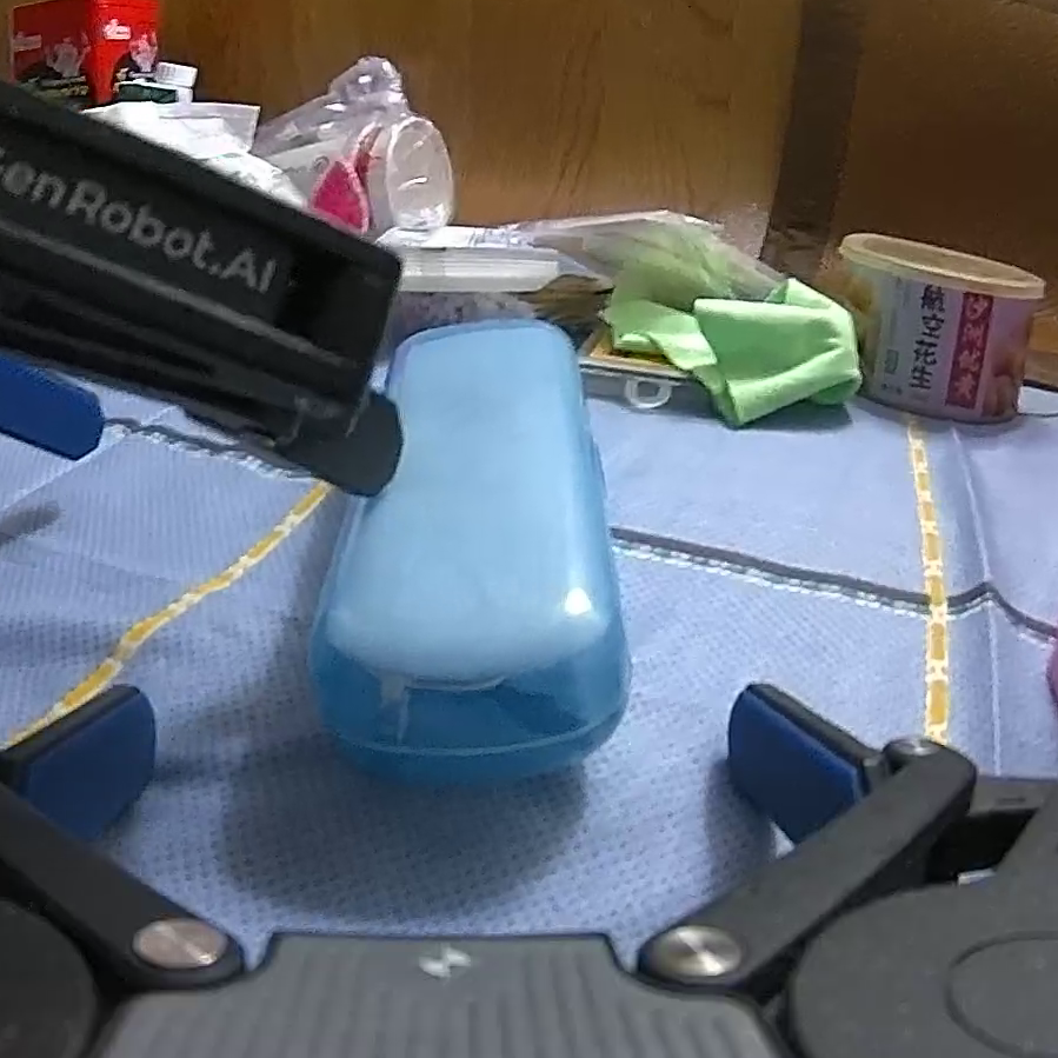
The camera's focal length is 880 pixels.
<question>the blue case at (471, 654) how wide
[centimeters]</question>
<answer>Close to 4.3 centimeters.</answer>
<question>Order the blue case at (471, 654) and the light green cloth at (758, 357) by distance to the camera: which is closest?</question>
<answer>The blue case sits closer.</answer>
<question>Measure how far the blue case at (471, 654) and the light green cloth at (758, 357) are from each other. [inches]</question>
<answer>Somewhere around 7.8 inches.</answer>
